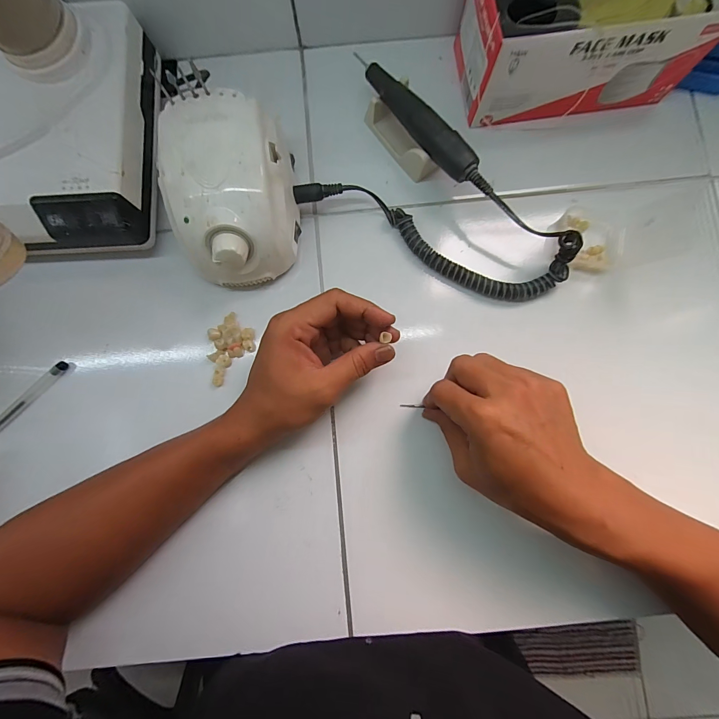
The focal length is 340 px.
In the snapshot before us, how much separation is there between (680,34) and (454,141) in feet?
0.652

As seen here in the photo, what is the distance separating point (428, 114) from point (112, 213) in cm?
28.9

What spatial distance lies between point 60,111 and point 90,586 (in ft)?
1.256

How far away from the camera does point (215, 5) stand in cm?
42.2

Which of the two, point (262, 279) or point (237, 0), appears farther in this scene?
point (237, 0)

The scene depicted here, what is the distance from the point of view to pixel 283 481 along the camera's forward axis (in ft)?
1.045

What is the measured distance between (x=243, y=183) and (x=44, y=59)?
0.185 metres

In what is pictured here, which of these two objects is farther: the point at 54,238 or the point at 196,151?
the point at 54,238

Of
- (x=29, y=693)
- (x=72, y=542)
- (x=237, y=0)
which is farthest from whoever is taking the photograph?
(x=237, y=0)

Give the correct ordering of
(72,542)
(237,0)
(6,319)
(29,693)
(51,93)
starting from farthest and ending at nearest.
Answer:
(237,0), (6,319), (51,93), (72,542), (29,693)

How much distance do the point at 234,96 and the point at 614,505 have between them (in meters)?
0.417

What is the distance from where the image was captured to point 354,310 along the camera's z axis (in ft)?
0.846

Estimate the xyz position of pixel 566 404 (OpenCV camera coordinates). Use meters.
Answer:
(0.153, 0.033, 0.249)

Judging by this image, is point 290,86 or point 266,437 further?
point 290,86

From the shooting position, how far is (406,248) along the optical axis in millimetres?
337

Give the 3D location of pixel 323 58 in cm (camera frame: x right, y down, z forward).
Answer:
(-3.9, -32.9, 37.0)

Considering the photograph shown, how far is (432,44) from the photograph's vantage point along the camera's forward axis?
367 millimetres

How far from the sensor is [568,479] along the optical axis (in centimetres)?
22.4

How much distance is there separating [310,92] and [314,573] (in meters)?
0.486

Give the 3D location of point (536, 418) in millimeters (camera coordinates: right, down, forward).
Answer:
(118, 39, 227)

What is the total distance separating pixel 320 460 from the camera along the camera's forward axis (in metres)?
0.319

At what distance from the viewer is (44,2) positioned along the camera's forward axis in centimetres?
25.4

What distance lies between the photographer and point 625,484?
241mm
